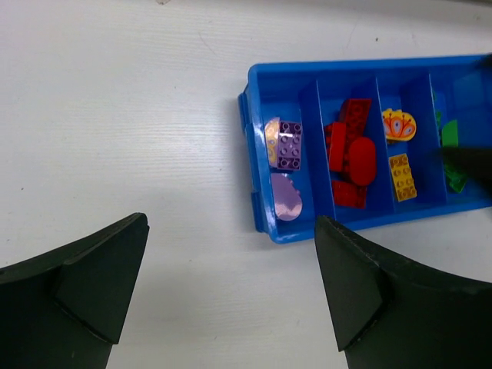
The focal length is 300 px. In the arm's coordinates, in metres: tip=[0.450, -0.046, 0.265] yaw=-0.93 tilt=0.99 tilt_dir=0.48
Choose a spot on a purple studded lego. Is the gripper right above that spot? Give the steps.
Purple studded lego: pixel (290, 131)
Spot straight below the gripper: (193, 217)
Error right in the image ≈ 0.122 m
Error up in the image ≈ 0.111 m
Image right, in the arm's axes = (cos(yaw), sin(yaw)) = (cos(-0.93), sin(-0.93)) = (0.598, -0.802)
Image up, in the arm's axes = (-sin(yaw), cos(yaw)) = (0.802, 0.598)
Move = error right · image right + error up · image up = 0.122 · (0.598, -0.802) + 0.111 · (0.802, 0.598) = (0.162, -0.031) m
Target = tip + move = (0.450, -0.046) + (0.162, -0.031) = (0.612, -0.077) m
Length of the move = √(0.162² + (-0.031)²) = 0.165 m
Lined up (within 0.02 m)? 0.165 ≥ 0.02, so no
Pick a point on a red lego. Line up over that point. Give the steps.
Red lego: pixel (347, 194)
Spot straight below the gripper: (193, 217)
Error right in the image ≈ 0.204 m
Error up in the image ≈ 0.030 m
Image right, in the arm's axes = (cos(yaw), sin(yaw)) = (cos(-0.93), sin(-0.93)) = (0.598, -0.802)
Image up, in the arm's axes = (-sin(yaw), cos(yaw)) = (0.802, 0.598)
Move = error right · image right + error up · image up = 0.204 · (0.598, -0.802) + 0.030 · (0.802, 0.598) = (0.146, -0.146) m
Target = tip + move = (0.450, -0.046) + (0.146, -0.146) = (0.596, -0.192) m
Length of the move = √(0.146² + (-0.146)²) = 0.206 m
Lined up before moving (within 0.02 m)? 0.206 ≥ 0.02, so no
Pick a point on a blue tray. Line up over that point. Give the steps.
Blue tray: pixel (306, 92)
Spot straight below the gripper: (193, 217)
Error right in the image ≈ 0.140 m
Error up in the image ≈ 0.161 m
Image right, in the arm's axes = (cos(yaw), sin(yaw)) = (cos(-0.93), sin(-0.93)) = (0.598, -0.802)
Image up, in the arm's axes = (-sin(yaw), cos(yaw)) = (0.802, 0.598)
Move = error right · image right + error up · image up = 0.140 · (0.598, -0.802) + 0.161 · (0.802, 0.598) = (0.213, -0.016) m
Target = tip + move = (0.450, -0.046) + (0.213, -0.016) = (0.663, -0.062) m
Length of the move = √(0.213² + (-0.016)²) = 0.214 m
Lined up before moving (within 0.02 m)? 0.214 ≥ 0.02, so no
